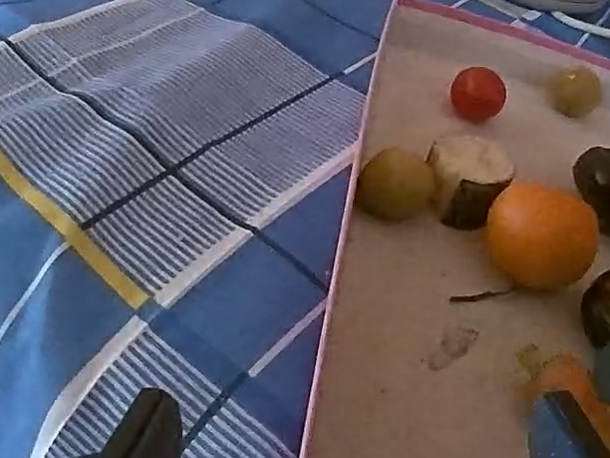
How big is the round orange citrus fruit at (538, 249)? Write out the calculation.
Real size ≈ 3.6 cm
Endpoints: (529, 288), (554, 188)
Size in the image = √((554 - 529)² + (288 - 188)²) = 103 px
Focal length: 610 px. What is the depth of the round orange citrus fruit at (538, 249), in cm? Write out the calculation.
Depth = focal length · real size / size in the image = 610 · 3.6 / 103 = 21.3 cm
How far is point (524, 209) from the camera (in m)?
0.205
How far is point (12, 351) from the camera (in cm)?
18.0
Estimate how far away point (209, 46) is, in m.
0.292
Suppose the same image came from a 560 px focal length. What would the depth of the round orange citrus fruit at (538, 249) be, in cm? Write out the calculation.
Depth = focal length · real size / size in the image = 560 · 3.6 / 103 = 19.6 cm
